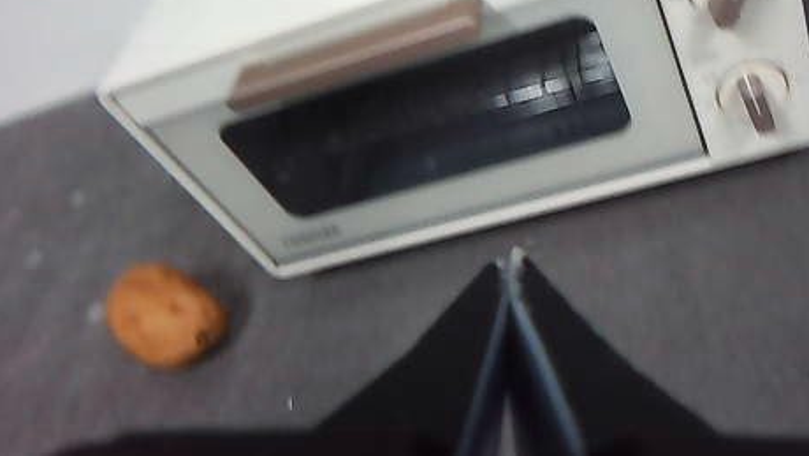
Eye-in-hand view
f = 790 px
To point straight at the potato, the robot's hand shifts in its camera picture down.
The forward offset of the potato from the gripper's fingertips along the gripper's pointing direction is 316 millimeters.
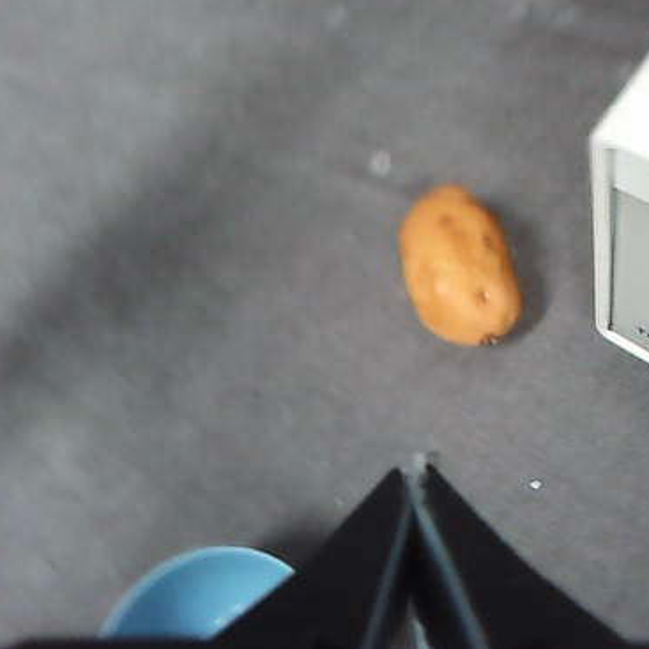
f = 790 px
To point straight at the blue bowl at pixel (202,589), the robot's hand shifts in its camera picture down.
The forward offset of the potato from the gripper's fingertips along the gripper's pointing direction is 286 millimeters.
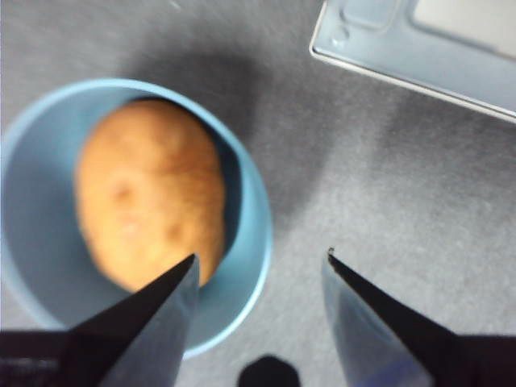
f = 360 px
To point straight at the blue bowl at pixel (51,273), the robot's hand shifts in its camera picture down.
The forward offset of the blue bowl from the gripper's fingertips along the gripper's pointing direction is 30 millimeters.
